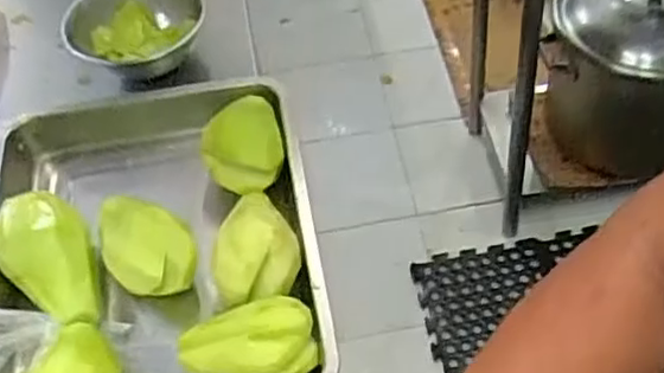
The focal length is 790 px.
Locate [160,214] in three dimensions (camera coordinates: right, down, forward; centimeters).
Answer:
(-14.7, 2.5, 70.4)

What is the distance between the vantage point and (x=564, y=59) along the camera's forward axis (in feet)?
5.57

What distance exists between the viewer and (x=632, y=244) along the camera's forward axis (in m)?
0.42

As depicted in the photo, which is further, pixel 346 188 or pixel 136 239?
pixel 346 188

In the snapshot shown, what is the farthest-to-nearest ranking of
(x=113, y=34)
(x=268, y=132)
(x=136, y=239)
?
(x=113, y=34)
(x=268, y=132)
(x=136, y=239)

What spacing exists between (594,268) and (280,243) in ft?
1.02

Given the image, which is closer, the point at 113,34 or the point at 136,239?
the point at 136,239

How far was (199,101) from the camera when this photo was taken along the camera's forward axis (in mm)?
829

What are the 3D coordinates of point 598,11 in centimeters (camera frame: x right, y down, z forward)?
(55.4, -36.6, 160.9)

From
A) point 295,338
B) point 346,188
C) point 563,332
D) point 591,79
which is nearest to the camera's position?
point 563,332

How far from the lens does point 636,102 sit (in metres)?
1.57

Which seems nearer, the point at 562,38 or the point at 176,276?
the point at 176,276

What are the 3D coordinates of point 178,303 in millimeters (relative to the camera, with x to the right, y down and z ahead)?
(-135, 105, 714)

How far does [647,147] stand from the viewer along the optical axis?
1.67 m

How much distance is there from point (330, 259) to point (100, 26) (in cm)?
83.3

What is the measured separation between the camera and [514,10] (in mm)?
2381

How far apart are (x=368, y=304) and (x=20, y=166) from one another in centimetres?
92.8

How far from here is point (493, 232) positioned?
178.4 cm

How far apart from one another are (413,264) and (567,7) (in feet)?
2.08

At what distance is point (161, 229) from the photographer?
27.51 inches

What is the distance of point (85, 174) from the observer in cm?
83.2

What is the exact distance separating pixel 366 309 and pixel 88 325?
3.271 ft

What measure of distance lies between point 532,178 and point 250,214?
1128 mm
